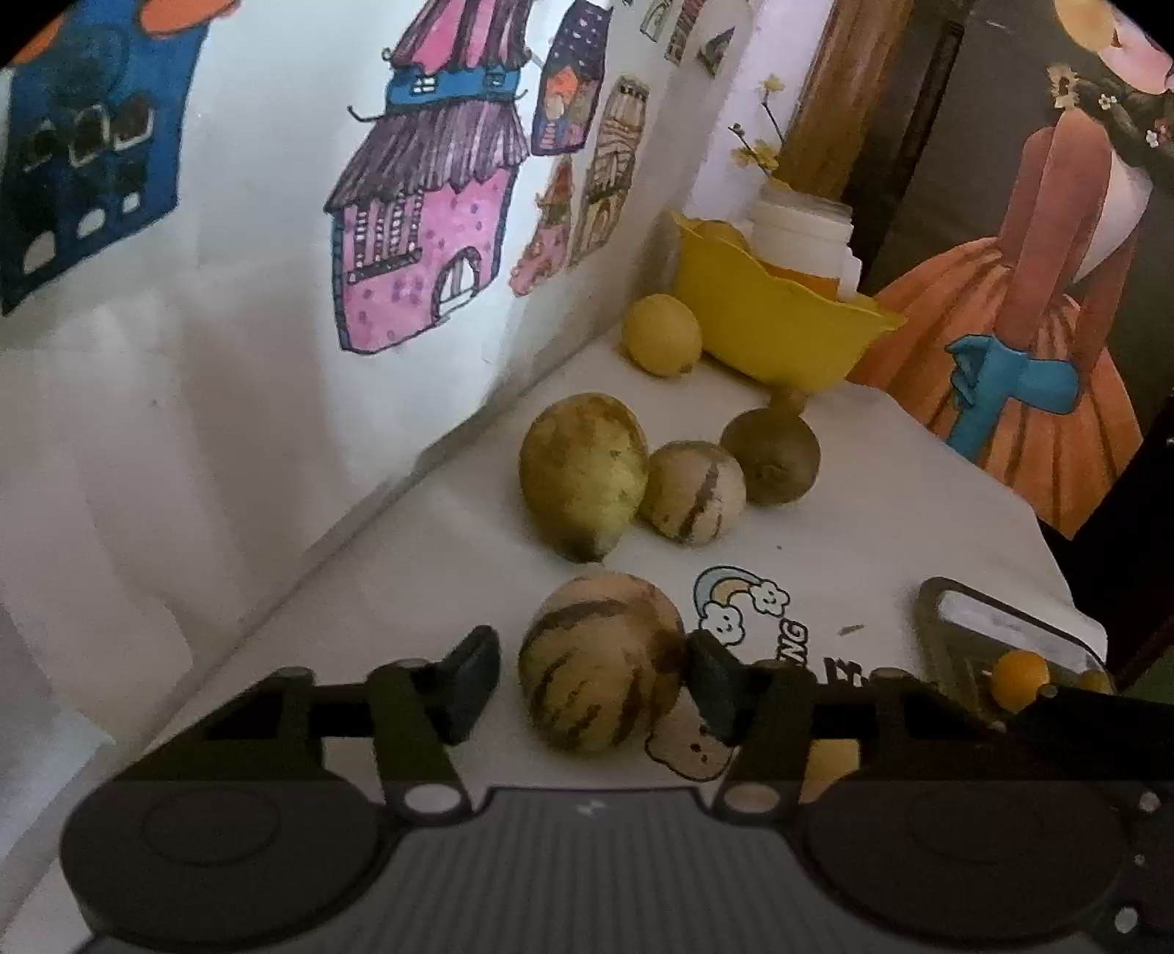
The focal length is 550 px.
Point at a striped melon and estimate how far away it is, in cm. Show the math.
Position in the image: (695, 494)
Edges: (685, 544), (705, 442)
Size in the image = √((705 − 685)² + (544 − 442)²) = 104 px
Real size ≈ 4.5 cm
Depth = focal length × real size ÷ size in the image = 550 × 4.5 ÷ 104 = 23.8 cm
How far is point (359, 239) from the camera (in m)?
0.111
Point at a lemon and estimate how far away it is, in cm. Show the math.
Position in the image: (662, 332)
Edges: (643, 298), (681, 374)
Size in the image = √((681 − 643)² + (374 − 298)²) = 85 px
Real size ≈ 5.9 cm
Depth = focal length × real size ÷ size in the image = 550 × 5.9 ÷ 85 = 38.2 cm
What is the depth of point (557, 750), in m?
0.149
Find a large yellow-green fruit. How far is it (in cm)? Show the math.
Position in the image: (585, 452)
Edges: (583, 394), (583, 561)
Size in the image = 561 − 394 = 167 px
Real size ≈ 6.4 cm
Depth = focal length × real size ÷ size in the image = 550 × 6.4 ÷ 167 = 21.1 cm
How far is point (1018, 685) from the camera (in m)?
0.202
